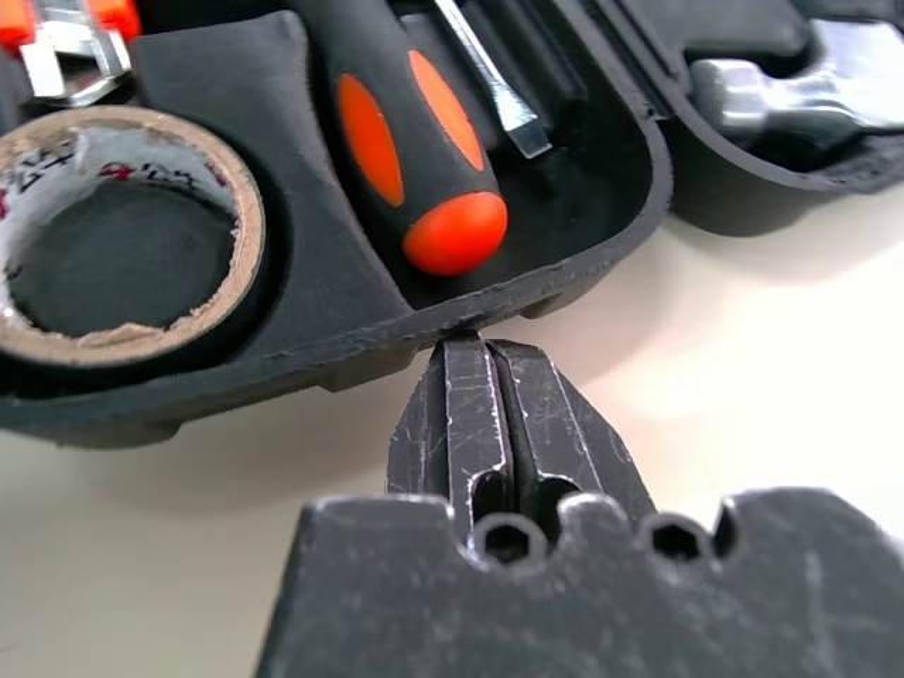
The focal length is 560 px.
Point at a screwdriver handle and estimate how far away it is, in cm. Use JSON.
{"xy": [408, 157], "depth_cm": 11.1}
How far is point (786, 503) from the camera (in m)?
0.052
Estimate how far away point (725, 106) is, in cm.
13.6
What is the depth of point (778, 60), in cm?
14.7
